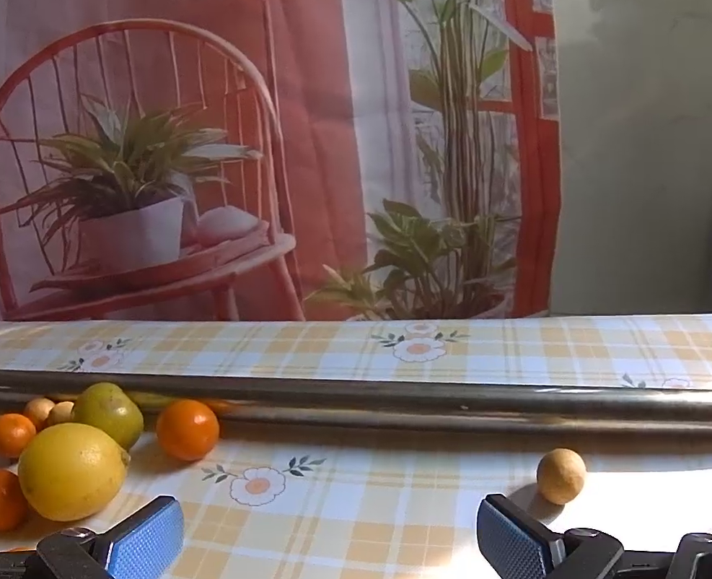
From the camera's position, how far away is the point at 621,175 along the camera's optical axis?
3.869ft

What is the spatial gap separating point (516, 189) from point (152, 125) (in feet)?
1.904

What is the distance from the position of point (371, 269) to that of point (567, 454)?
62.7cm

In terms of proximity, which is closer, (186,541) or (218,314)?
(186,541)

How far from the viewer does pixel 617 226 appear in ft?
3.993

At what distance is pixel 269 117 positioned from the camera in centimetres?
69.9

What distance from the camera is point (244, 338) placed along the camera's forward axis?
1.441 feet

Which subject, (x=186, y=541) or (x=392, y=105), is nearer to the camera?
(x=186, y=541)

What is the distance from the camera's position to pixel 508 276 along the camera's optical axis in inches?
37.15

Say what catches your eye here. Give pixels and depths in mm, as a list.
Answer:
- lemon (71, 471): 239 mm
- single small brown fruit (560, 476): 233 mm

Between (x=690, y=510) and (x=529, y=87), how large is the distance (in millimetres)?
767

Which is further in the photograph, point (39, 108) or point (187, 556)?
point (39, 108)

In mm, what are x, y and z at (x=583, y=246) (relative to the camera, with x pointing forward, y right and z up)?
(1244, 558, 120)

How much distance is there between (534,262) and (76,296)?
765mm

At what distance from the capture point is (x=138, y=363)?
16.51 inches

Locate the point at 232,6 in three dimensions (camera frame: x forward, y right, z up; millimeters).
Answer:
(618, -152, 371)

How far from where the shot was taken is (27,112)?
562mm

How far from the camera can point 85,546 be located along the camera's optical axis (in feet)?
0.262
